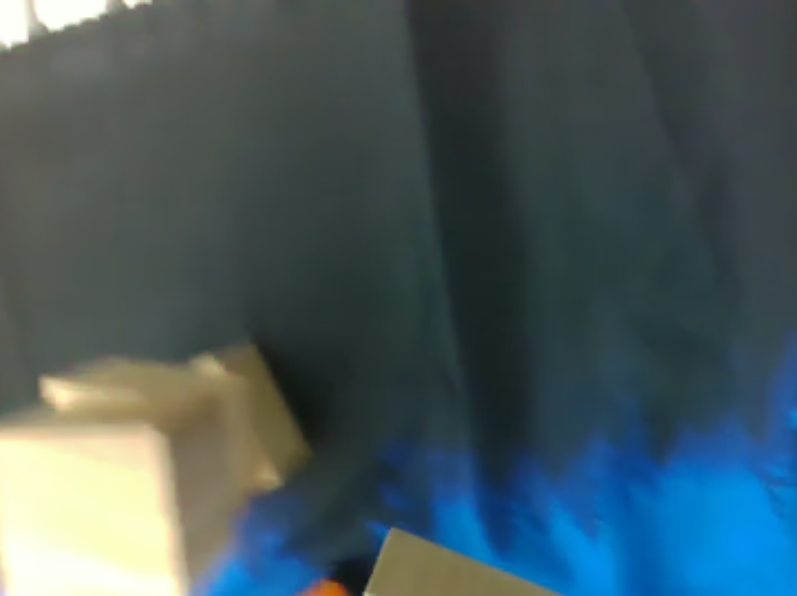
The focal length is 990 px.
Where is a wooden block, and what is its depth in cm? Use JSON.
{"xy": [232, 365], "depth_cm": 45.7}
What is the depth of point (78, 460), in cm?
32.1
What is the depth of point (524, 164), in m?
0.464
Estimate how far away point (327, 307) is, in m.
0.482
